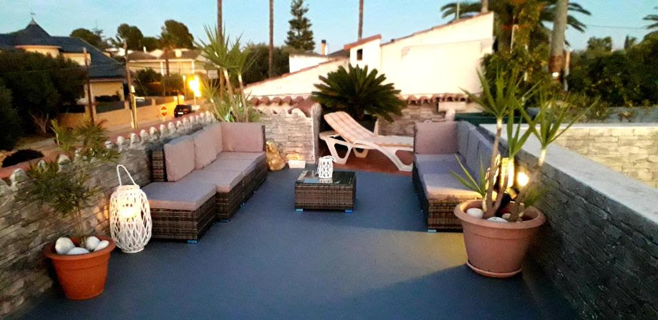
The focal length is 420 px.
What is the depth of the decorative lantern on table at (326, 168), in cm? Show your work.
Opposite edges: (325, 155), (325, 178)
Physical size ≈ 30.8 cm
Size in the image = 178 − 155 = 23 px
Depth = focal length × physical size ÷ size in the image = 420 × 30.8 ÷ 23 = 562.4 cm
